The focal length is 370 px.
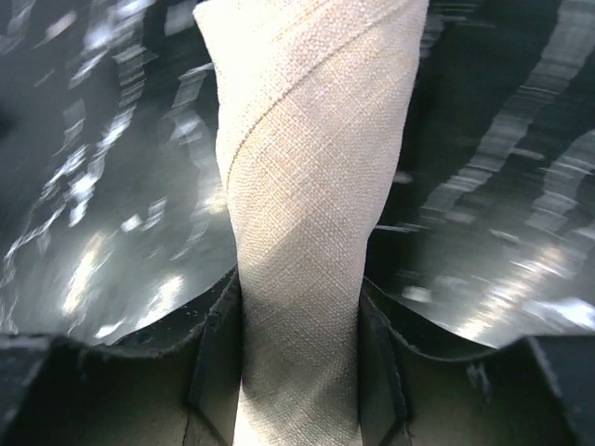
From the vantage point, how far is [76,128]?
0.169m

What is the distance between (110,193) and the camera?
6.88 inches

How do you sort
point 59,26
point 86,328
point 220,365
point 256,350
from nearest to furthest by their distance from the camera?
point 220,365, point 256,350, point 59,26, point 86,328

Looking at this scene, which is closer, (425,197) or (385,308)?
(385,308)

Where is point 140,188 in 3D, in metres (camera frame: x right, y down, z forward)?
(-0.075, -0.018, 0.169)

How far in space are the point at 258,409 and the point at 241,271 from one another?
1.74 inches

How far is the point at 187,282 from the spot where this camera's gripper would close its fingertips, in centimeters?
6.1

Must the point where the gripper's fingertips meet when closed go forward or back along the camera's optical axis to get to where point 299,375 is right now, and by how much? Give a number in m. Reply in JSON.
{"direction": "back", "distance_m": 0.040}

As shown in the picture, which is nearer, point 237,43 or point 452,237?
point 237,43

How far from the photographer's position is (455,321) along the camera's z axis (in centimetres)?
14.4

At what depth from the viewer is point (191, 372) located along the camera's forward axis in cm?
6.8

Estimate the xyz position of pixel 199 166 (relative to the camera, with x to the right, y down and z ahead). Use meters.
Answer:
(-0.044, -0.026, 0.156)

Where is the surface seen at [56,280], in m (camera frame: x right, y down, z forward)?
(-0.140, 0.030, 0.205)

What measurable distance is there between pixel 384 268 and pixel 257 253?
0.200ft

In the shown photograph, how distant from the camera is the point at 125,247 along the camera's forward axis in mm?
182

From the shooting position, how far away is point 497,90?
4.57 inches

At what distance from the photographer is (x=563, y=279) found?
0.128 meters

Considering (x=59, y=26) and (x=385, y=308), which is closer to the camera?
(x=385, y=308)

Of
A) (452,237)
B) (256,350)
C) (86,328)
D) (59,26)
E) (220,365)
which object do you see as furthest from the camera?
(86,328)

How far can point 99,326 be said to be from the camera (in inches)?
8.12

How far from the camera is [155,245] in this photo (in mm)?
176

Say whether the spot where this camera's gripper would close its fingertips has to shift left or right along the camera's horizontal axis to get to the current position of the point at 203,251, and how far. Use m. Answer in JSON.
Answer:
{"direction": "left", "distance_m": 0.044}

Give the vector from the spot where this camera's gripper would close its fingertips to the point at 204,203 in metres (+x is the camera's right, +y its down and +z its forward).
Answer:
(-0.041, -0.030, 0.012)

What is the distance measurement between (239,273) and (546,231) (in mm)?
106

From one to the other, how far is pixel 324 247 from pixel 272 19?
61 millimetres

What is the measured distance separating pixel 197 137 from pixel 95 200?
69 millimetres

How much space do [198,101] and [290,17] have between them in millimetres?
70
